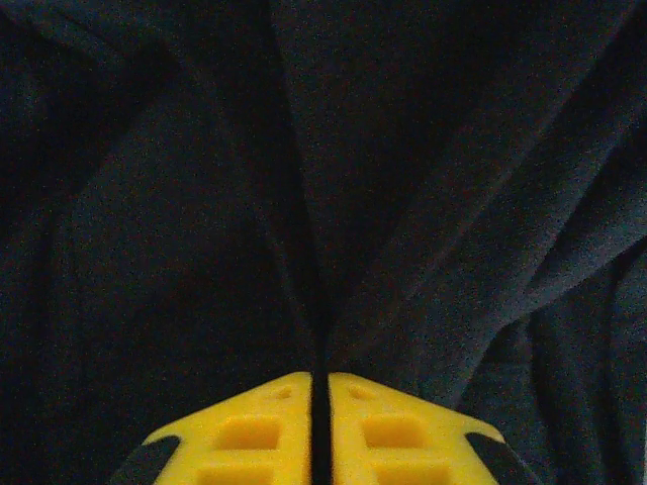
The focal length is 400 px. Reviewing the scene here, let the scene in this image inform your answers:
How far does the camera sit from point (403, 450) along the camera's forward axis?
59 millimetres

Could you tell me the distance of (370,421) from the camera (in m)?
0.070

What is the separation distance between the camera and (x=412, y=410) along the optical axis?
0.071 metres

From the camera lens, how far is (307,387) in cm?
8.0

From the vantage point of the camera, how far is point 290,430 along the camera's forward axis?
0.065 meters

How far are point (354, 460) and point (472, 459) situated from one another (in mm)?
17

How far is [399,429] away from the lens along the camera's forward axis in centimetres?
7.1

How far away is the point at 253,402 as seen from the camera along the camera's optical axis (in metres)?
0.074

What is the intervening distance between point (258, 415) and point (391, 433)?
0.96 inches

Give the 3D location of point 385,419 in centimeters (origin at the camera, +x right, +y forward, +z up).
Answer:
(1.2, 7.0, -3.1)

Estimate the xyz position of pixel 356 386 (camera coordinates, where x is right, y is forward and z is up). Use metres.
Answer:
(0.008, 0.081, -0.029)

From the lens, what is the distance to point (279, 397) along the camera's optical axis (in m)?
0.078

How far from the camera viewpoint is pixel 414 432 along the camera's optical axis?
69 millimetres

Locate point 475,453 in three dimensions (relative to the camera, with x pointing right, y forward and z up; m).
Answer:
(0.023, 0.058, -0.031)
